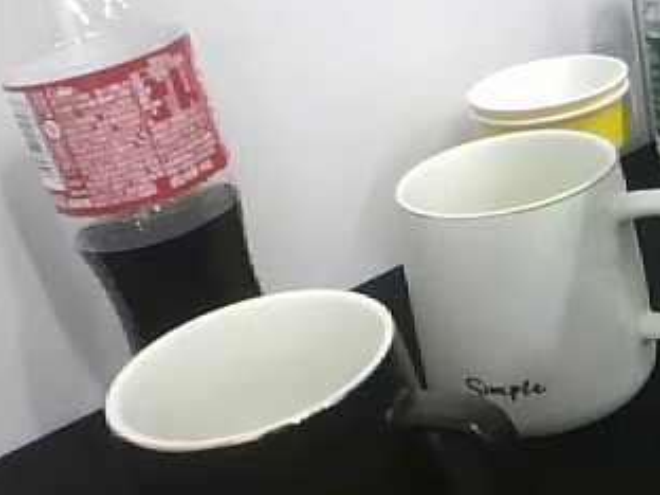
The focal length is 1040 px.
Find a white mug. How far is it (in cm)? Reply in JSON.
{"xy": [525, 267], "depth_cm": 34.4}
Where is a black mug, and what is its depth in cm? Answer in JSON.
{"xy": [299, 453], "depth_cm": 25.8}
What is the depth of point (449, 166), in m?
0.395
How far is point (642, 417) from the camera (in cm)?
35.9
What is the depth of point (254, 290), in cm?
38.1
